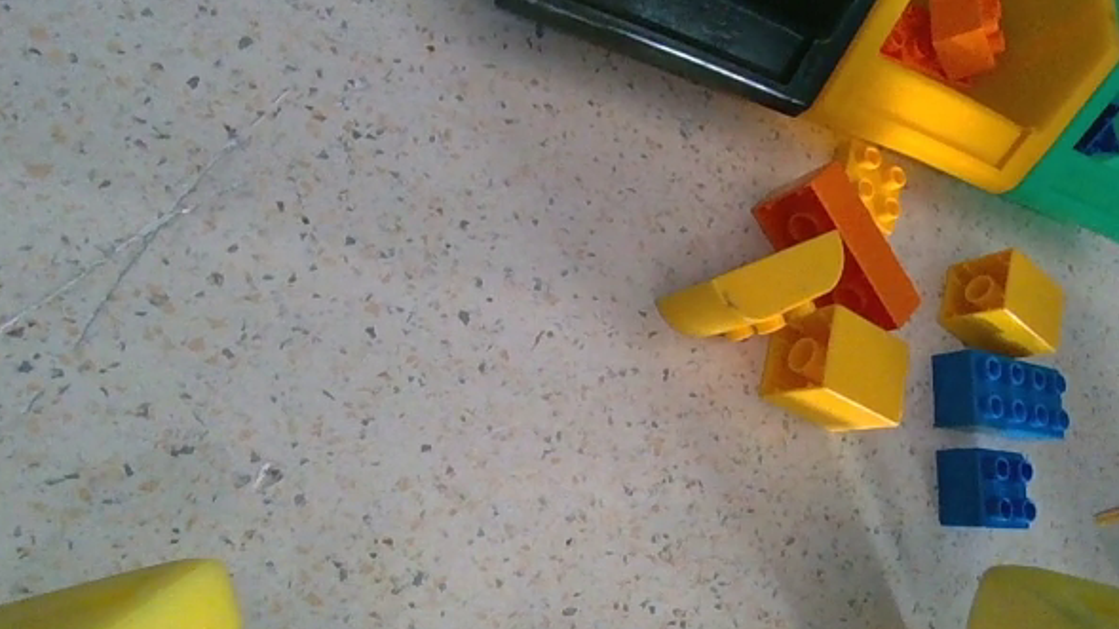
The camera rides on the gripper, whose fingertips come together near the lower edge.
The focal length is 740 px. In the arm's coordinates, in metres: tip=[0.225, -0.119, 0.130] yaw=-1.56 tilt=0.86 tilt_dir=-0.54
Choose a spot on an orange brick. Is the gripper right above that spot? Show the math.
Orange brick: pixel (964, 2)
Where the gripper would land: (365, 549)
Offset right in the picture ≈ 0.212 m
Offset up in the picture ≈ 0.212 m
Picture right, in the arm's axes = (cos(yaw), sin(yaw)) = (cos(-1.56), sin(-1.56)) = (0.011, -1.000)
Picture up, in the arm's axes = (-sin(yaw), cos(yaw)) = (1.000, 0.011)
Move = offset right × picture right + offset up × picture up = 0.212 × (0.011, -1.000) + 0.212 × (1.000, 0.011) = (0.214, -0.210) m
Target = tip + move = (0.225, -0.119) + (0.214, -0.210) = (0.439, -0.329) m
Length of the move = √(0.214² + (-0.210)²) = 0.300 m
Lined up (within 0.02 m)? 0.300 ≥ 0.02, so no
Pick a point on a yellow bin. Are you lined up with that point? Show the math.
Yellow bin: pixel (985, 132)
Where the gripper would land: (365, 549)
Offset right in the picture ≈ 0.226 m
Offset up in the picture ≈ 0.160 m
Picture right, in the arm's axes = (cos(yaw), sin(yaw)) = (cos(-1.56), sin(-1.56)) = (0.011, -1.000)
Picture up, in the arm's axes = (-sin(yaw), cos(yaw)) = (1.000, 0.011)
Move = offset right × picture right + offset up × picture up = 0.226 × (0.011, -1.000) + 0.160 × (1.000, 0.011) = (0.162, -0.224) m
Target = tip + move = (0.225, -0.119) + (0.162, -0.224) = (0.387, -0.343) m
Length of the move = √(0.162² + (-0.224)²) = 0.276 m
Lined up (within 0.02 m)? 0.276 ≥ 0.02, so no
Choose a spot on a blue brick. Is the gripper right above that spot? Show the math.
Blue brick: pixel (990, 392)
Where the gripper would land: (365, 549)
Offset right in the picture ≈ 0.247 m
Offset up in the picture ≈ 0.057 m
Picture right, in the arm's axes = (cos(yaw), sin(yaw)) = (cos(-1.56), sin(-1.56)) = (0.011, -1.000)
Picture up, in the arm's axes = (-sin(yaw), cos(yaw)) = (1.000, 0.011)
Move = offset right × picture right + offset up × picture up = 0.247 × (0.011, -1.000) + 0.057 × (1.000, 0.011) = (0.060, -0.246) m
Target = tip + move = (0.225, -0.119) + (0.060, -0.246) = (0.285, -0.365) m
Length of the move = √(0.060² + (-0.246)²) = 0.253 m
Lined up (within 0.02 m)? 0.253 ≥ 0.02, so no
